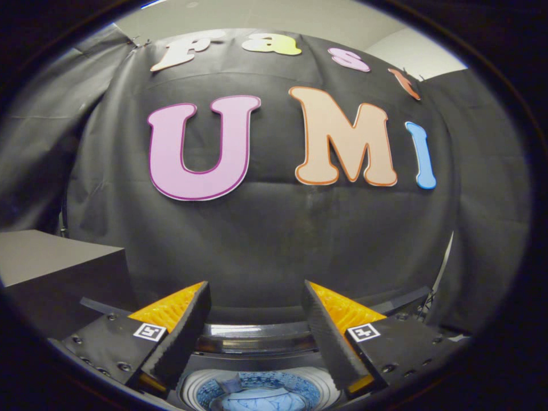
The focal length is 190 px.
> Please report the distance between the lens and pixel (294, 245).
A) 10.9 cm
B) 42.6 cm
C) 21.5 cm
B)
> Now find how far the black cloth wall at (263, 240) is from pixel (395, 118).
A) 27.4 cm
B) 96.3 cm
C) 41.7 cm
D) 63.3 cm
D)
> Estimate depth: the black cloth wall at (263, 240).
A) 41.8 cm
B) 7.6 cm
C) 13.4 cm
D) 23.7 cm
A)
> How far would I have to move to get from pixel (223, 245) to pixel (407, 160) in a straight line?
A) 62.2 cm
B) 189.6 cm
C) 108.6 cm
A)
